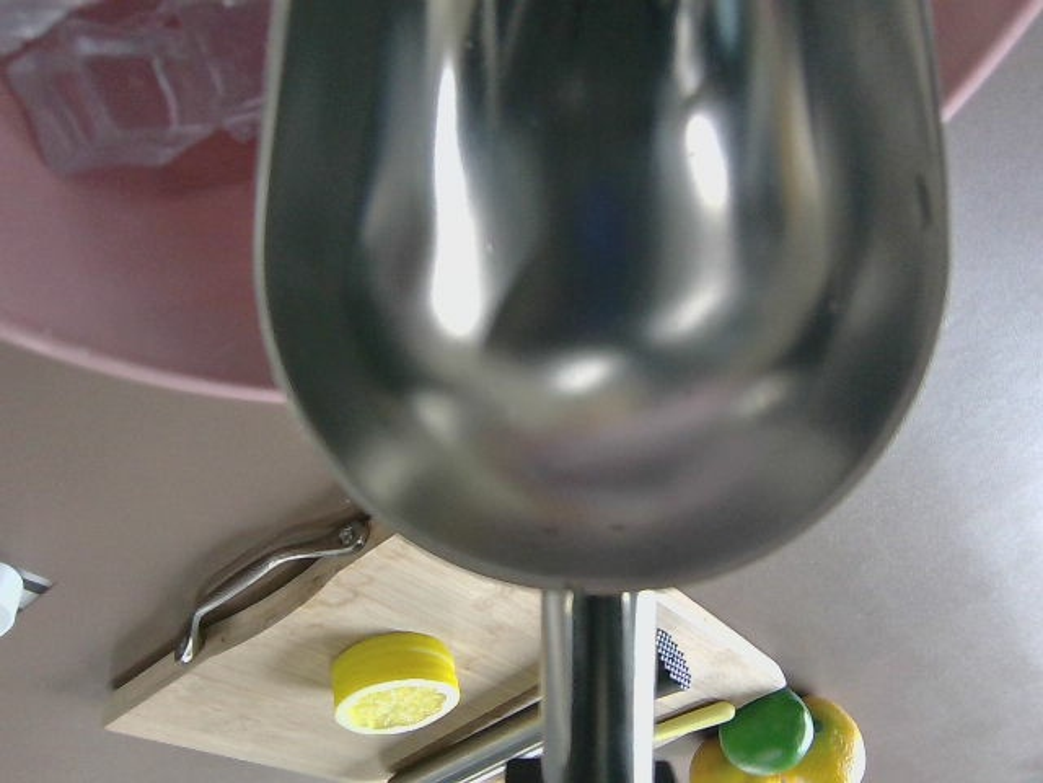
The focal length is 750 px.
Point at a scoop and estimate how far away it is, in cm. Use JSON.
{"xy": [603, 260], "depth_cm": 13.2}
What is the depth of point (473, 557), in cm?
12.1
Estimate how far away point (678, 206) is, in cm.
13.3
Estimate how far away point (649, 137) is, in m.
0.132
